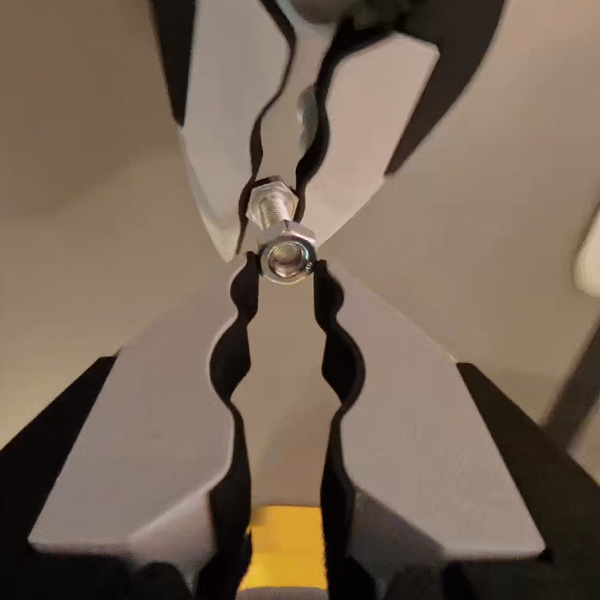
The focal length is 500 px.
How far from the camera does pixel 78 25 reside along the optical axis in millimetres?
244

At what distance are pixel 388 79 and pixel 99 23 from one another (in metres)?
0.18

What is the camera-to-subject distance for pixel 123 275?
0.30 m

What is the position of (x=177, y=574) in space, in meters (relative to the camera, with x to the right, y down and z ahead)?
(-0.015, 0.033, 0.058)

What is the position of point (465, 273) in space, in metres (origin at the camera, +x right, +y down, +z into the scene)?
(0.115, -0.018, 0.352)

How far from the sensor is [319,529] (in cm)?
37.0

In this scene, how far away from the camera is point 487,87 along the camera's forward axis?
1.006ft

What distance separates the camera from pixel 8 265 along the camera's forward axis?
27.8 cm

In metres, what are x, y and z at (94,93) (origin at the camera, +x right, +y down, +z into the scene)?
(-0.107, -0.106, 0.257)

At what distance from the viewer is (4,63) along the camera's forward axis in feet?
0.80

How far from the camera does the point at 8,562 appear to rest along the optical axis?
0.195 feet

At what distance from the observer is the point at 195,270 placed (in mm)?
305

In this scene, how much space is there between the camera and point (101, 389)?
0.09 m
